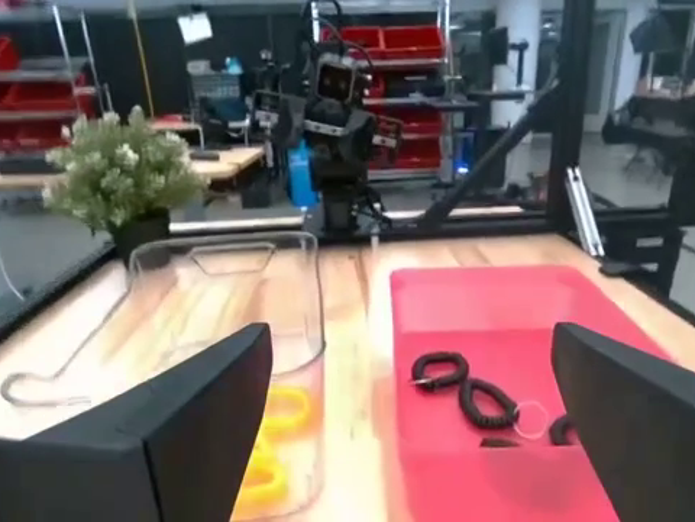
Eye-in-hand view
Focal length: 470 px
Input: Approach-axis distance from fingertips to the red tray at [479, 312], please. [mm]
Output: 342 millimetres
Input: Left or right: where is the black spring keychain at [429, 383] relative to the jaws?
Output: right
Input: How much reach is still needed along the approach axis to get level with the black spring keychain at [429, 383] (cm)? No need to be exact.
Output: 24 centimetres
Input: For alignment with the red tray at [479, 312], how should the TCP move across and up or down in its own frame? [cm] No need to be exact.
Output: right 10 centimetres, down 16 centimetres
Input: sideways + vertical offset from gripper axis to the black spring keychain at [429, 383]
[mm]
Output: right 36 millimetres, down 171 millimetres
